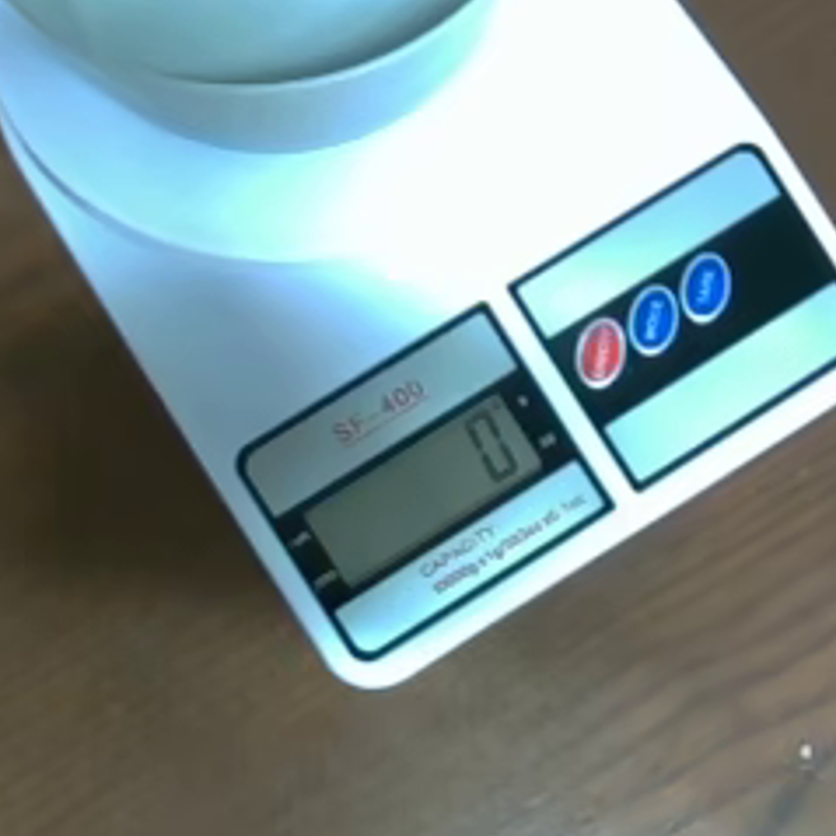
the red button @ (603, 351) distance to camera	257 mm.
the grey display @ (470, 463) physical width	20 mm.
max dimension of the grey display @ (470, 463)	51 mm.
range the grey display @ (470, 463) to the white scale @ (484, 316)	33 mm.
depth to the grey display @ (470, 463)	255 mm.
